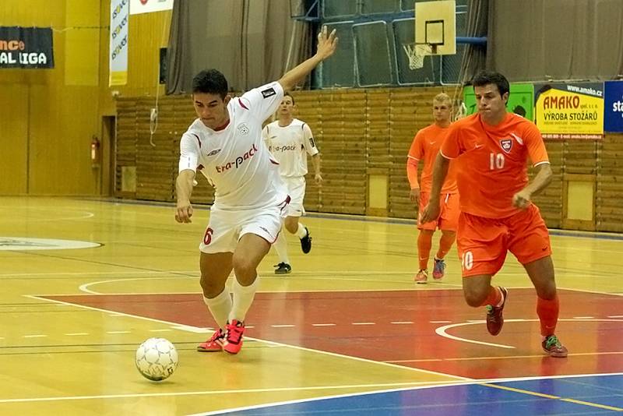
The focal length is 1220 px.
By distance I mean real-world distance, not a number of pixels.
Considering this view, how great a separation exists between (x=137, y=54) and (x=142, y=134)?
253 centimetres

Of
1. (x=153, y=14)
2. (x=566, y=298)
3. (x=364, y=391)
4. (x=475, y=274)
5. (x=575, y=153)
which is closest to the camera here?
(x=364, y=391)

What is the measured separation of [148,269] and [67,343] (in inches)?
262

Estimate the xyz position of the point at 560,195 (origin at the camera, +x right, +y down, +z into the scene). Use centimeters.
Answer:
(514, -25, 2522)

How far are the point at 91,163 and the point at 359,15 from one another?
13.5 m

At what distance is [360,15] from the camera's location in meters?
30.8

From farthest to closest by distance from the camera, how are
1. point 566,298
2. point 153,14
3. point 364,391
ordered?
point 153,14 → point 566,298 → point 364,391

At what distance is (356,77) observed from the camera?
102 feet

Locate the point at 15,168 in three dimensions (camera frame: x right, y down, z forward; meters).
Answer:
(-9.59, -1.27, 39.50)

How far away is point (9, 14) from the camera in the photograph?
128ft

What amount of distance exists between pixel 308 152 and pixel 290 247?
3.79m

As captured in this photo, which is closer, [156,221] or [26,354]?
[26,354]

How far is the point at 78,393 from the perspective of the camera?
6992 millimetres

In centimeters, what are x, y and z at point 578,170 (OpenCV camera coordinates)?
(543, -77, 2486)

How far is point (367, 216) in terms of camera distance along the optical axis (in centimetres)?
3025

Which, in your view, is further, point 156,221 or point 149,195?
point 149,195

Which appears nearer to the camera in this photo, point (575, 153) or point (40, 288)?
point (40, 288)

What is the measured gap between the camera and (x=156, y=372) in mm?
7344

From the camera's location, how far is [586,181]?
24672 millimetres

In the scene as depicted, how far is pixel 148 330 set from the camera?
976cm

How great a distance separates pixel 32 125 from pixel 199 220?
48.8 feet

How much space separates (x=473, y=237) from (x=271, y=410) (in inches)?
118

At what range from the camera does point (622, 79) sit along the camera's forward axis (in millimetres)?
23609
